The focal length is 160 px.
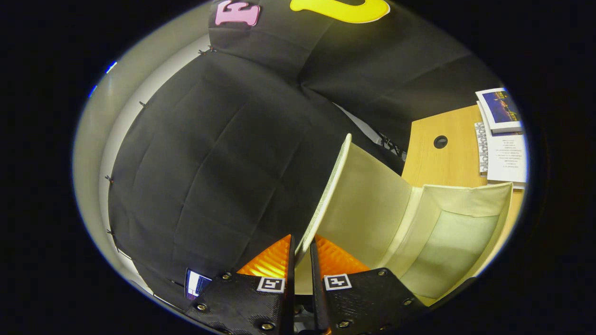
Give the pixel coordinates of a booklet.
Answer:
[503, 139]

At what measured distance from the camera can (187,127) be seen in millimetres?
664

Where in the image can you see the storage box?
[448,234]

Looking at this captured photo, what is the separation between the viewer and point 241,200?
2.316 ft

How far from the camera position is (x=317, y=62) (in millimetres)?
574

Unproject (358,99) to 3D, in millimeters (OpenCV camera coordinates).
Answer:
(308, -406, 688)

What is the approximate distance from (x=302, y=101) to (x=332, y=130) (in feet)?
0.809

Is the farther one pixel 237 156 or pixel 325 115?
pixel 325 115

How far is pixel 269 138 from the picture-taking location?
0.758m

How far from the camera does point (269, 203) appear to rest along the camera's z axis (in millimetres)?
736

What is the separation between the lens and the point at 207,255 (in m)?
0.623

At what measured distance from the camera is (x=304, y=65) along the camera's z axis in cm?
63.1

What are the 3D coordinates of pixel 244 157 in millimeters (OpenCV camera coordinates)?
(-259, -59, 728)

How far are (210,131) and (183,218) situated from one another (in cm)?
54.7

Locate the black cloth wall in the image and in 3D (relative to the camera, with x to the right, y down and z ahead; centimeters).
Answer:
(220, 163), at (-37.9, -2.6, 69.4)

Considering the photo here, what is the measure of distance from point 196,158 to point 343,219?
2.514ft

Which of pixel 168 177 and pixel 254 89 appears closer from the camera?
pixel 168 177

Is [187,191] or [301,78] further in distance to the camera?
[301,78]

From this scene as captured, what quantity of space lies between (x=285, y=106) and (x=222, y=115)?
0.336 metres

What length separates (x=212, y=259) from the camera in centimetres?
62.9

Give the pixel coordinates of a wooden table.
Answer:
[443, 163]
